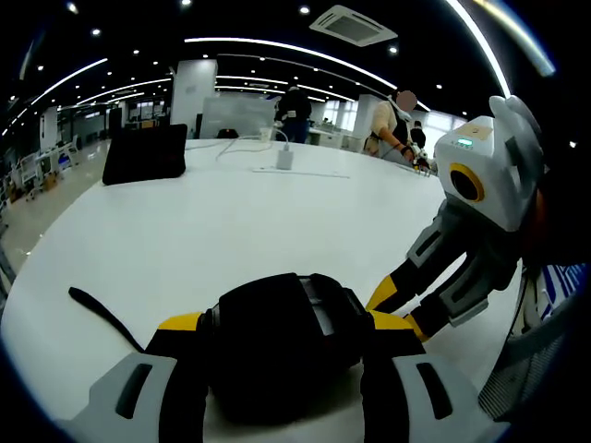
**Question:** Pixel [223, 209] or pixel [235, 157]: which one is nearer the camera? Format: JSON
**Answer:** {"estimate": "pixel [223, 209]"}

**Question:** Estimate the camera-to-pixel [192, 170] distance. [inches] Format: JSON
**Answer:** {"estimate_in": 17.5}

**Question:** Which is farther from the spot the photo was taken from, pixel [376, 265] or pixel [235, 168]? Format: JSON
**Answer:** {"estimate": "pixel [235, 168]"}

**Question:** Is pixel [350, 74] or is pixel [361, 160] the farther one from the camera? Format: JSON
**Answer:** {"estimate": "pixel [350, 74]"}

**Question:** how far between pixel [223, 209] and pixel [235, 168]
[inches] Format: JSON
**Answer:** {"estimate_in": 9.3}

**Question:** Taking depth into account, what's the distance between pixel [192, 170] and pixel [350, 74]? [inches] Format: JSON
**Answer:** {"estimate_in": 220.1}

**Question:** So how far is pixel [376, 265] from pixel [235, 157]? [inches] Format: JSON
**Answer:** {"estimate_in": 21.3}

